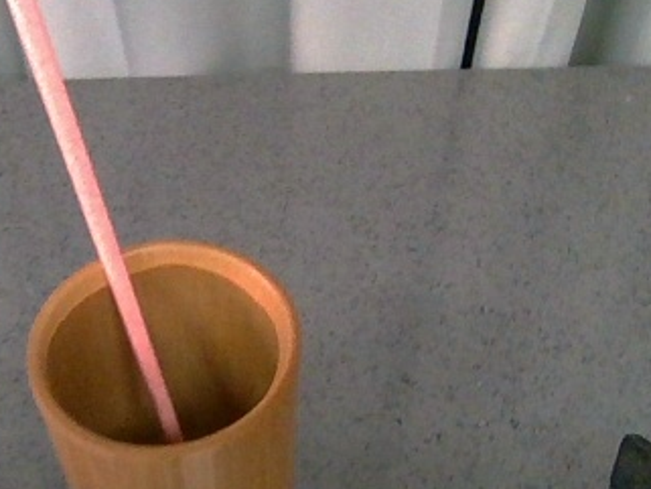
Guess how far the spot at pixel column 27, row 433 is from the lens. [mm]
Answer: 351 mm.
Between the spot at pixel column 493, row 410 and the spot at pixel column 157, row 386, what's the distance (mm)?
Answer: 176 mm.
Could you estimate how far the spot at pixel column 465, row 350 is from the camera (mm)?
Answer: 404 mm.
the depth at the spot at pixel column 157, row 386 (mm)?
Answer: 266 mm.
In this image, is the spot at pixel column 416, row 94 over 740 mm away from the camera? Write 1 for yes and 0 for no.
Answer: 0
what is distance of the spot at pixel column 493, row 410 to the camera
[mm]
Answer: 380 mm.
what is distance of the spot at pixel column 57, row 108 to the camera
[mm]
Answer: 234 mm.
